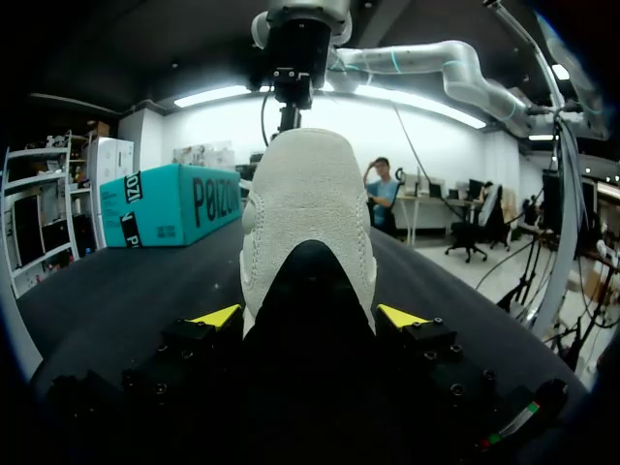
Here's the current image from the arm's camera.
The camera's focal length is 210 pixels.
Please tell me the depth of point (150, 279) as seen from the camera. approx. 0.197 m
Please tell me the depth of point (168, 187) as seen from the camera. approx. 0.303 m
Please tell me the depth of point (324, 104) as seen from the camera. approx. 2.923 m
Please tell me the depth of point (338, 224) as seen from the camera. approx. 0.080 m
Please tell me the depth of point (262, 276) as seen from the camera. approx. 0.083 m
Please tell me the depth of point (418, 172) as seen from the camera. approx. 3.073 m
